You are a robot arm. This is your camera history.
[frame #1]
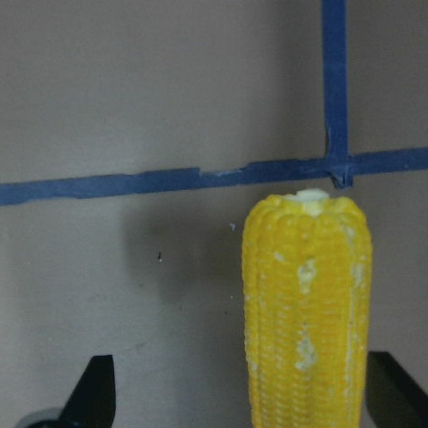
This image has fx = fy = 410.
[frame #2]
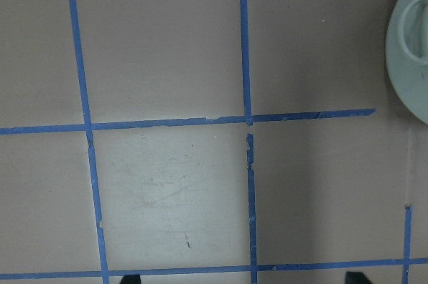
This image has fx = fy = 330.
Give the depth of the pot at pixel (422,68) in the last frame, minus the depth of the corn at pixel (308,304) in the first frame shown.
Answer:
24.3 centimetres
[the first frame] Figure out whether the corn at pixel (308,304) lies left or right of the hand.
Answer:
Right
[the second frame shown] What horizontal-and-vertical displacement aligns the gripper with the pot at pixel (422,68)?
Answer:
22.0 centimetres to the right / 14.0 centimetres up
